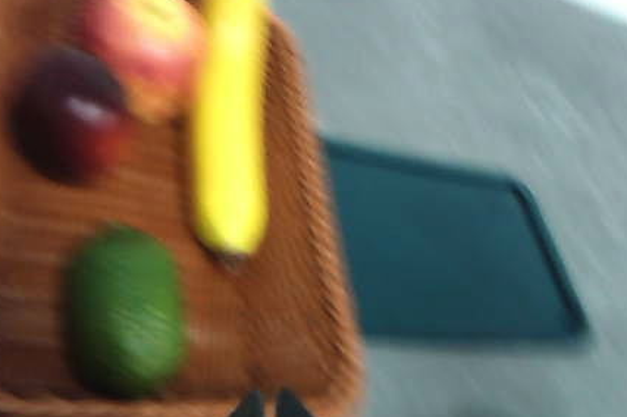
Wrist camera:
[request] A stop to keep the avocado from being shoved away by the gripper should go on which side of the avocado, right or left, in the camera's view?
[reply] left
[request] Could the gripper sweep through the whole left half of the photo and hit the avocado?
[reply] yes
